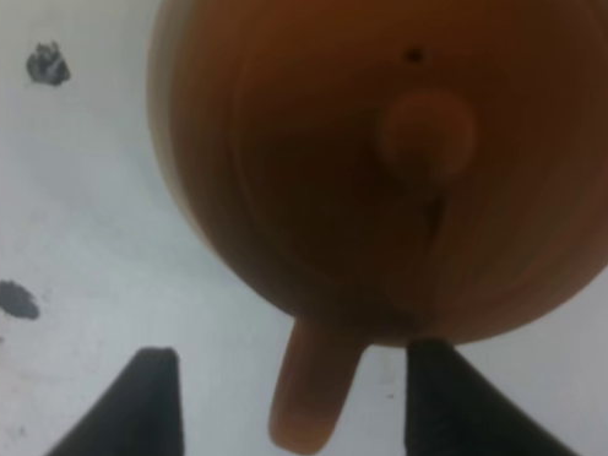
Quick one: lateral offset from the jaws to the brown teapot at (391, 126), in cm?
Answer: 1.6 centimetres right
